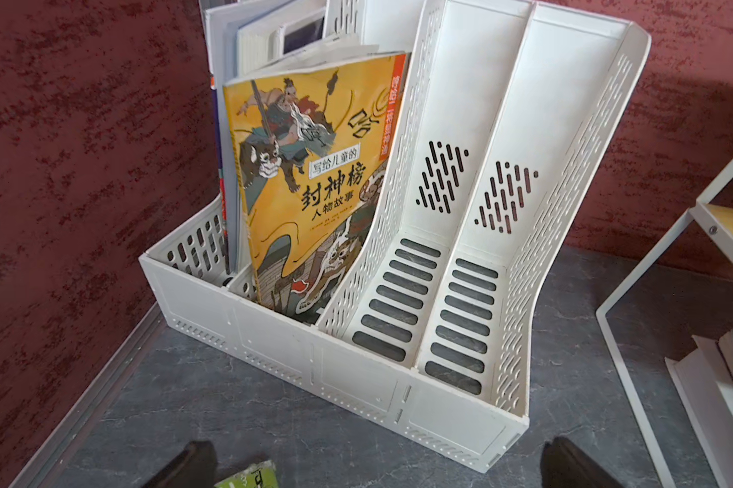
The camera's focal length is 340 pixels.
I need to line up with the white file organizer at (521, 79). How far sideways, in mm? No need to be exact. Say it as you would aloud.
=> right: one hundred thirty-eight millimetres
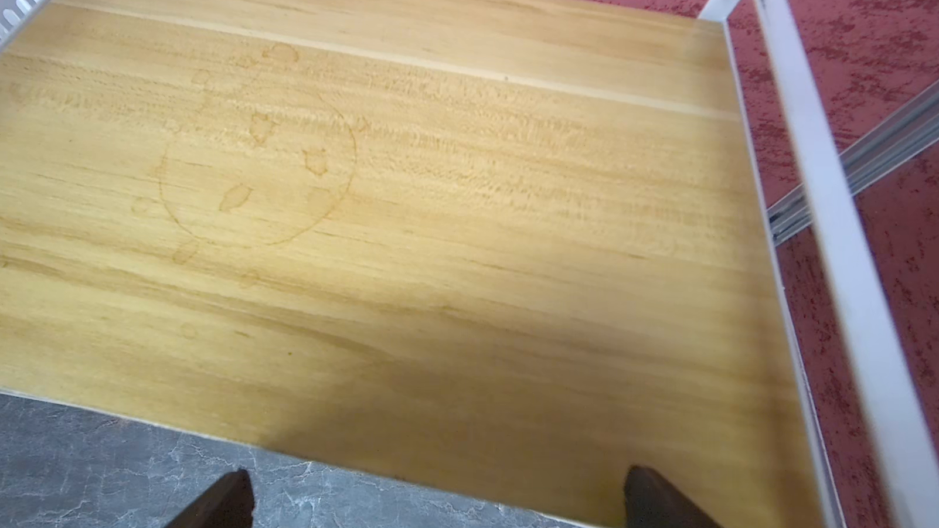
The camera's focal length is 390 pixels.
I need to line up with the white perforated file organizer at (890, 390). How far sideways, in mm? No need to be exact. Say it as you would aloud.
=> right: one hundred three millimetres
